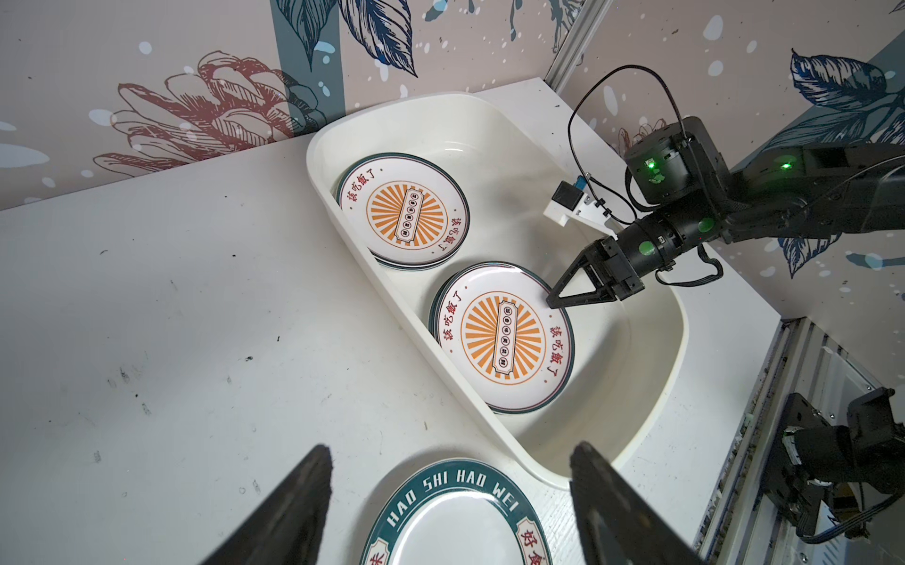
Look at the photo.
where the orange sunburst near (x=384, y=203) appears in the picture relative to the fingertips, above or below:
Above.
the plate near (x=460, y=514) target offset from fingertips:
12 mm right, then 249 mm down, then 119 mm forward.
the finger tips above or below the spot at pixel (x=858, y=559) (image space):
Above.
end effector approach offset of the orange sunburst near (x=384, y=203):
373 mm.
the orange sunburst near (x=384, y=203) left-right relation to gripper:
Left.
